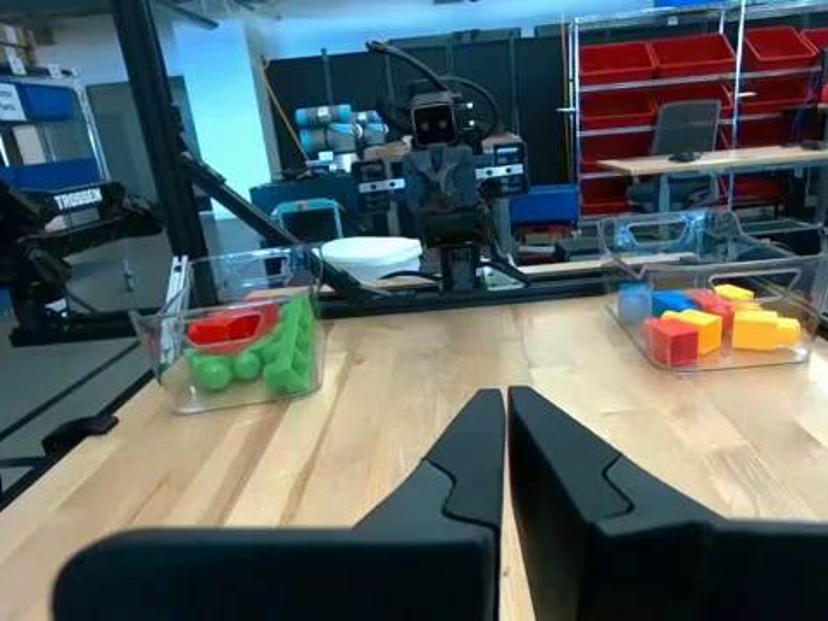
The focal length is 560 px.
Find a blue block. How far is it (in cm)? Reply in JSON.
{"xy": [670, 301], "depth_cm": 54.8}
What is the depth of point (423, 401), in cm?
52.0
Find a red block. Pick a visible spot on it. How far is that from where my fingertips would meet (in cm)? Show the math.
Where the fingertips would meet: at (505, 407), depth: about 10.9 cm
Red block: at (670, 335), depth: about 52.8 cm
Forward = object depth - fingertip depth = 52.8 - 10.9 = 41.9 cm
Right of the fingertips: about 19.7 cm
Down from the fingertips: about 0.3 cm
Total distance = sqrt(forward^2 + right^2 + down^2) = sqrt(41.9^2 + 19.7^2 + 0.3^2) = 46.3 cm
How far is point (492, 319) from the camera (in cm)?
71.4
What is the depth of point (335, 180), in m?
2.73
